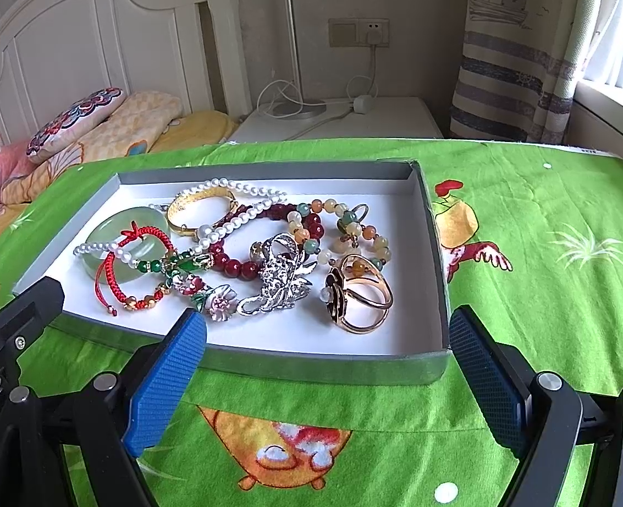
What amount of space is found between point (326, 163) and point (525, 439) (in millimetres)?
243

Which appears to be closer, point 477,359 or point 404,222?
point 477,359

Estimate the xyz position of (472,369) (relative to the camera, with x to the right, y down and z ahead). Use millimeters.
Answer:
(46, 35, 87)

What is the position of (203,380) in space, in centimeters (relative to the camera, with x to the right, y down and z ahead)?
(-5.8, 6.8, 16.6)

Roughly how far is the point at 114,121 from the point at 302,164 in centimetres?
81.1

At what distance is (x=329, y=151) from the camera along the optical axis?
344mm

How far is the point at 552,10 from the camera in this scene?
0.392 meters

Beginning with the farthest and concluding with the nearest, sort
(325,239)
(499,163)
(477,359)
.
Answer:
(499,163)
(325,239)
(477,359)

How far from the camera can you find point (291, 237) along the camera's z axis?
21.1 centimetres

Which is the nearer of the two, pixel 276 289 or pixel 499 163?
pixel 276 289

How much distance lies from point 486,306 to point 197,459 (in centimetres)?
17.5

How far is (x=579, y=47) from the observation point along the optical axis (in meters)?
0.294

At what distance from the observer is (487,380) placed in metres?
0.076

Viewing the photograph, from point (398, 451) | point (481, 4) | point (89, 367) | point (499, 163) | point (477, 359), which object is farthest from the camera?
point (481, 4)

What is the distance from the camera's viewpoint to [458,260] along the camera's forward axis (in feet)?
0.684

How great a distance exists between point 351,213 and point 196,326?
0.471ft

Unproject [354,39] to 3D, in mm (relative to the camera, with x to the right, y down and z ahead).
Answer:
(120, -613, 830)

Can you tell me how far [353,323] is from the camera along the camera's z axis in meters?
0.183

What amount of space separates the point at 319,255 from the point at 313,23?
0.891 m

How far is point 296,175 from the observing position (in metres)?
0.276

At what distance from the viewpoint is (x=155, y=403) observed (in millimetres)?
72

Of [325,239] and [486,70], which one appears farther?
[486,70]

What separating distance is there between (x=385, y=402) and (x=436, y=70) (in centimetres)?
99.0
